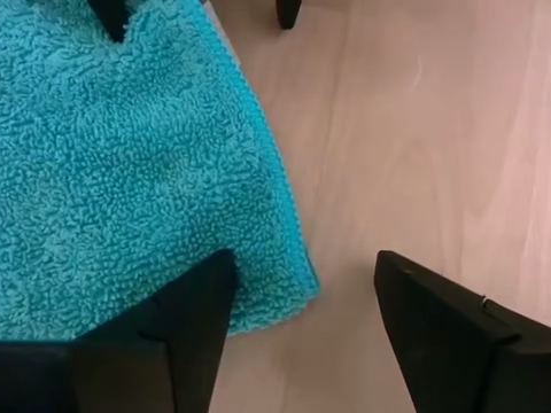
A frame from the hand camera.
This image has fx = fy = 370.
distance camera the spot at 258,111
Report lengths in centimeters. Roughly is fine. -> 12cm.
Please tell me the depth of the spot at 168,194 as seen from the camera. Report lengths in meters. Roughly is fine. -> 0.11m.
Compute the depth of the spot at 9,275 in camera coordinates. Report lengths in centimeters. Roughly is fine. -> 11cm.
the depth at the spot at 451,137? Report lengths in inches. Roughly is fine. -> 5in.
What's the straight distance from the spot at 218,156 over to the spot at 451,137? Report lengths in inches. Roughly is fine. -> 3in.
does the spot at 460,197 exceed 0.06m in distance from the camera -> Yep.
